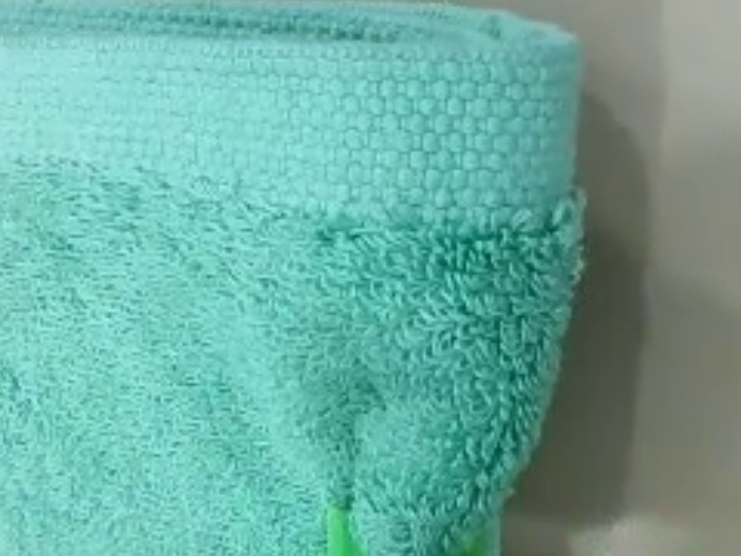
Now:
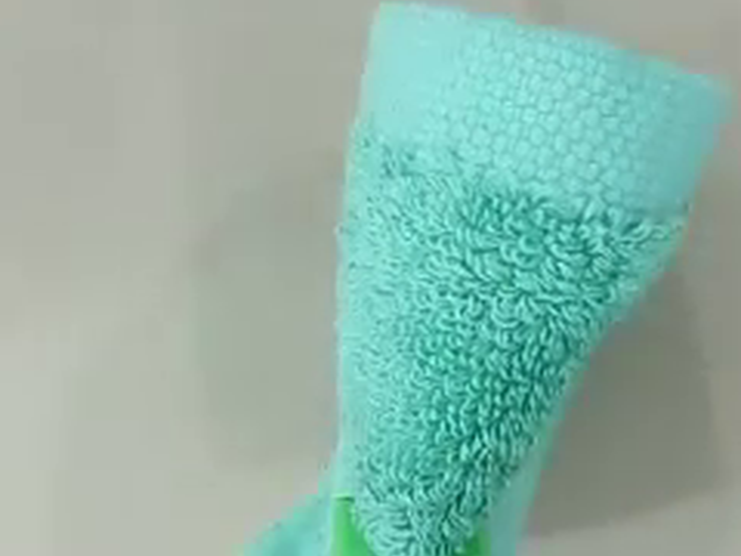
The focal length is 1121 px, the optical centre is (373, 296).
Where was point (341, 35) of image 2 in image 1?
out of view
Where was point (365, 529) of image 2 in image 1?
moved
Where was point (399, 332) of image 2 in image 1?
moved
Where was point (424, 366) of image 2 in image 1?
moved
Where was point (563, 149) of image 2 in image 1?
moved
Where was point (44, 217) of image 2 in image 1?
out of view
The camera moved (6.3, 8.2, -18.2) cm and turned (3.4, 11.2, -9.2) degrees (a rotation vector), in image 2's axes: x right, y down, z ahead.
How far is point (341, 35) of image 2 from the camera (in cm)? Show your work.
Same point in image 1: out of view, so can't triangulate
Depth by eye ≈ 32.2 cm
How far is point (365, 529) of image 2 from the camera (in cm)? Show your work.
Same point in image 1: it moved, so can't triangulate
Depth by eye ≈ 13.5 cm
